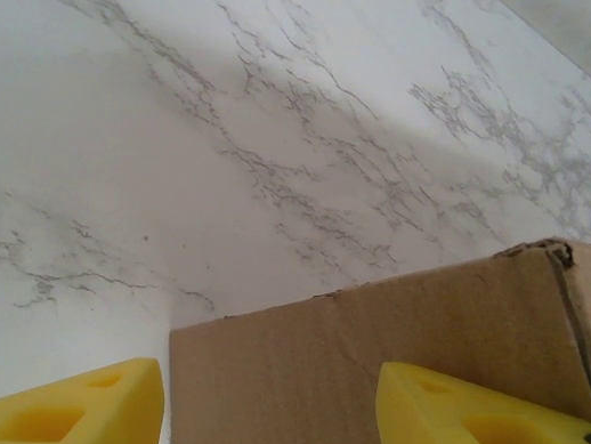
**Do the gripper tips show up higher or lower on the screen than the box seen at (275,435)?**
Higher.

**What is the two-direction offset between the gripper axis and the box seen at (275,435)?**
0.001 m right and 0.041 m down.

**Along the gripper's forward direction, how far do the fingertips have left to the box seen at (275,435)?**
0.019 m.

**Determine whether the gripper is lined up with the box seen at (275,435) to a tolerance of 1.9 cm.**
No.

